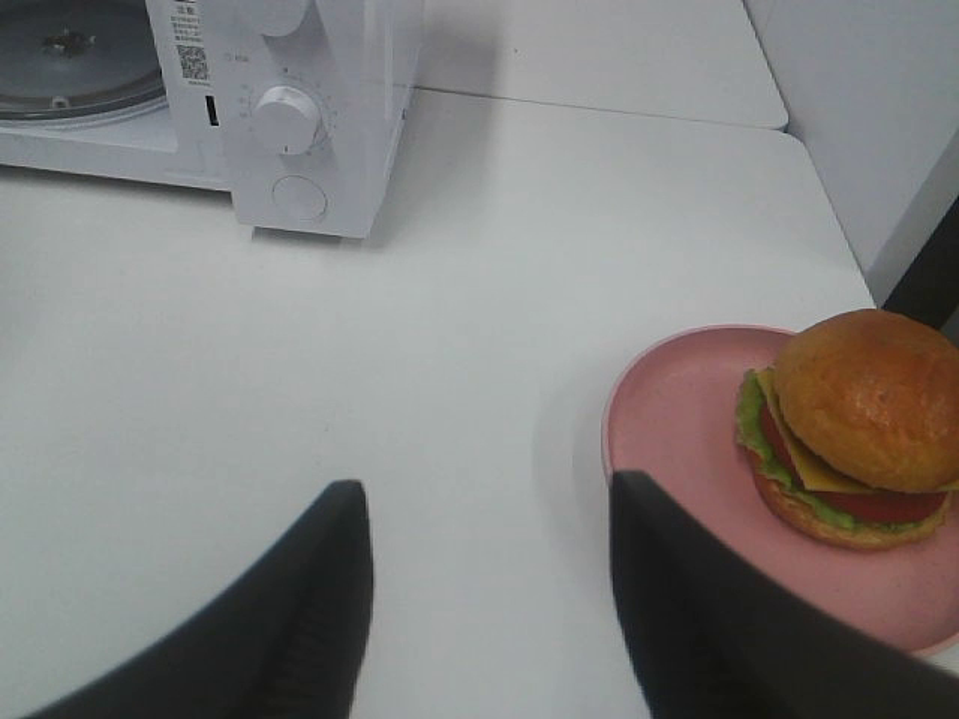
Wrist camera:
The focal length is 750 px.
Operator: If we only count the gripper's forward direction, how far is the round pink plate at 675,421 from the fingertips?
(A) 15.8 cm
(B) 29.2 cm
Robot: (B)
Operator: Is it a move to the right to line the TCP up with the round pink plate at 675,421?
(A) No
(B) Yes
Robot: (B)
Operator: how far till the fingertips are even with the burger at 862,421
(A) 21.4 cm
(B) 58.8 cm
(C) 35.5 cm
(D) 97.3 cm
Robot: (A)
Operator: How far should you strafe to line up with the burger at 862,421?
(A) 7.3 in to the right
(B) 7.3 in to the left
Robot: (A)
